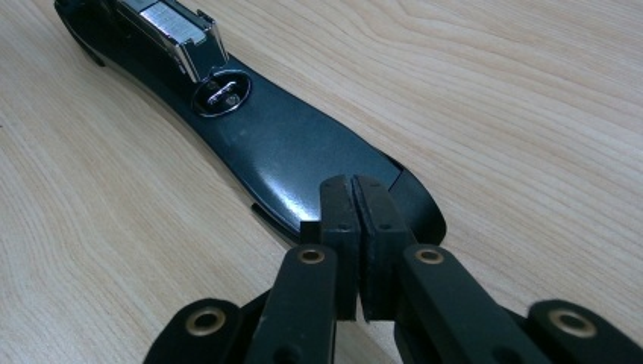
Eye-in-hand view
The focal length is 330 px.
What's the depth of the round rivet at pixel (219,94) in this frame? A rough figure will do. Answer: About 6 in
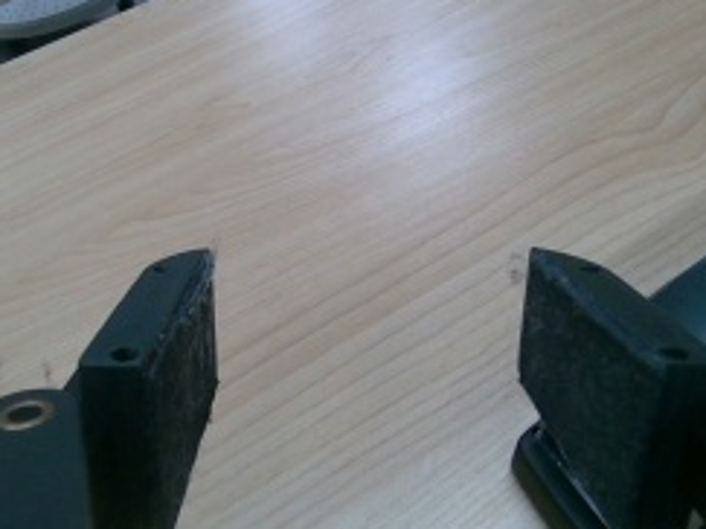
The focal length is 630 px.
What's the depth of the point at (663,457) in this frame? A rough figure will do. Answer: About 3 in
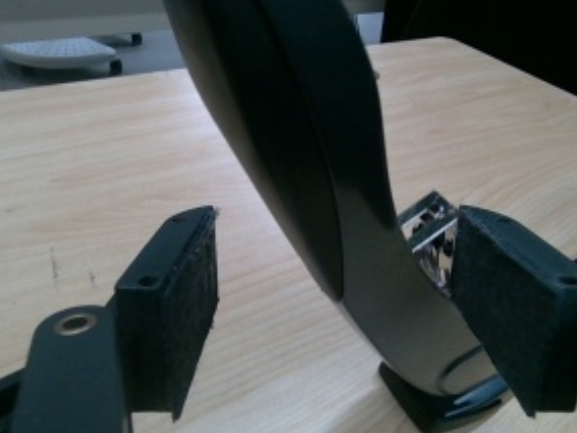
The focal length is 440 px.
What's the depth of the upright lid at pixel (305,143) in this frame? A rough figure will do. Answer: About 4 in
